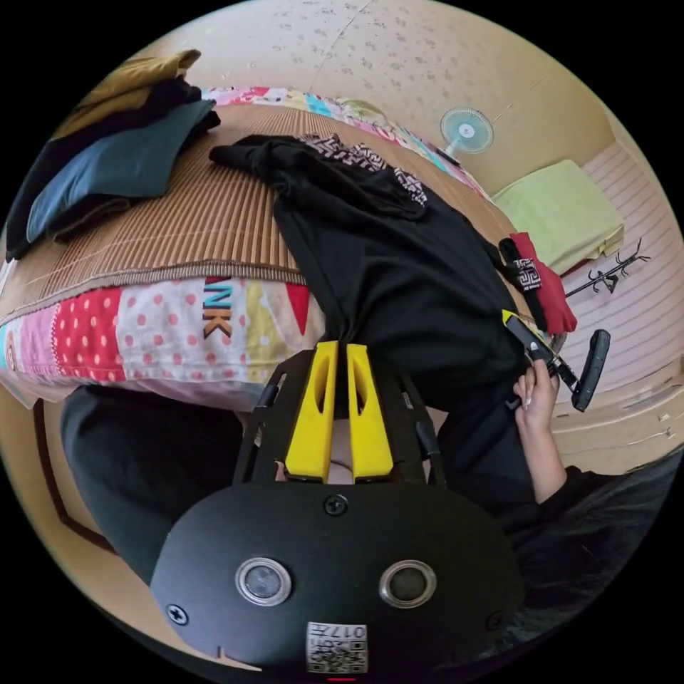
Q1. Given the surface at <375, 459> and the surface at <296, 288>, return the one farther from the camera.
A1. the surface at <296, 288>

Q2. Tell me how far into the scene the surface at <464, 202> sits, measured from the camera. (Unit: cm) No need to be exact.
A2. 69 centimetres

Q3. Can you tell how far the surface at <187, 266> is from the camera, in cm? No need to be exact.
A3. 17 centimetres

Q4. Check whether the distance from the camera to the surface at <246, 310> exceeds 50 centimetres.
A4. no

Q5. Can you tell how far the surface at <189, 209> is from the camera, in cm? No need to be exact.
A5. 19 centimetres

Q6. From where this photo was taken, how far away is the surface at <184, 298>, in cm? No need to be exact.
A6. 17 centimetres

Q7. I need the actual distance from the surface at <184, 298> to the surface at <246, 310>, not the on-screen one. (Unit: cm) No need to be exact.
A7. 7 centimetres

